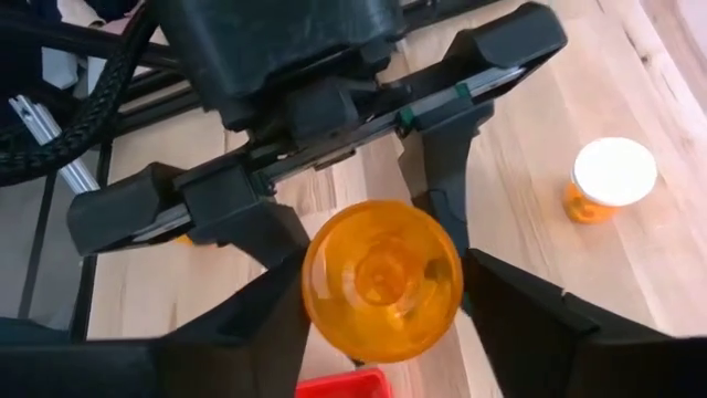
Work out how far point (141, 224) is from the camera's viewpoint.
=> 0.120 m.
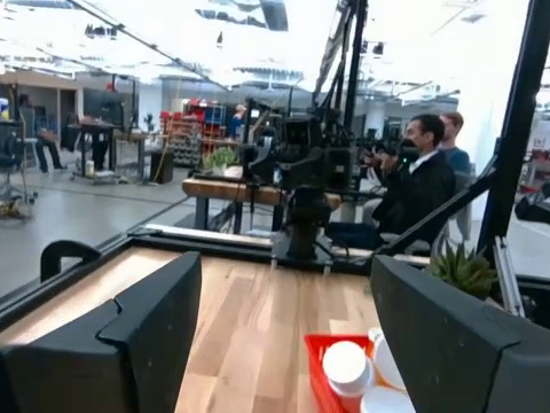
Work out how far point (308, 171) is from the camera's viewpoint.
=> 0.567 m.
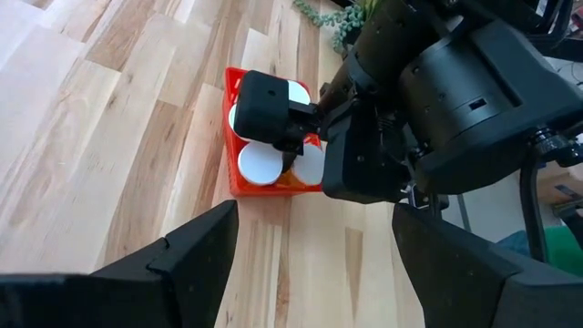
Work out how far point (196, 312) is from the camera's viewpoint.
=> 0.074 m.
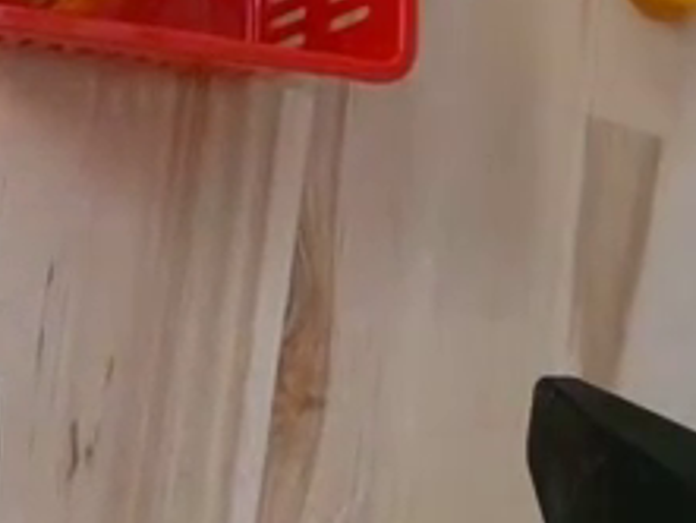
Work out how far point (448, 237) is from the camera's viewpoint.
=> 0.303 m.
